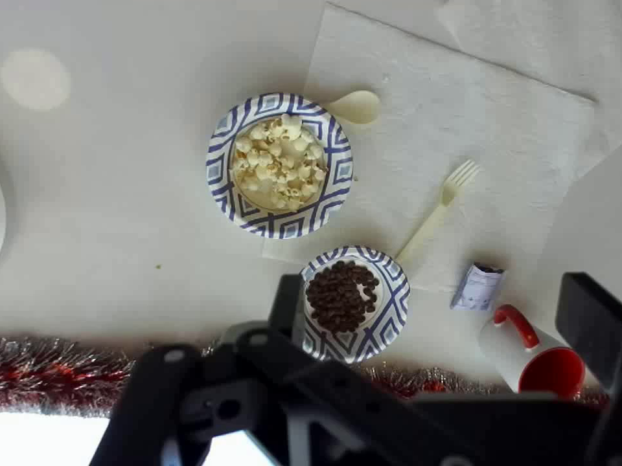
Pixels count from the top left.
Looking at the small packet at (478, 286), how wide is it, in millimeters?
Close to 50 millimeters.
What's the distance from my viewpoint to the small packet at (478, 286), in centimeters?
Looks like 60.5 centimeters.
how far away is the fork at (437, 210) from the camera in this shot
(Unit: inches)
22.8 inches from the camera.
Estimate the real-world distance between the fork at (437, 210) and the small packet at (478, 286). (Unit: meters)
Roughly 0.114 meters.
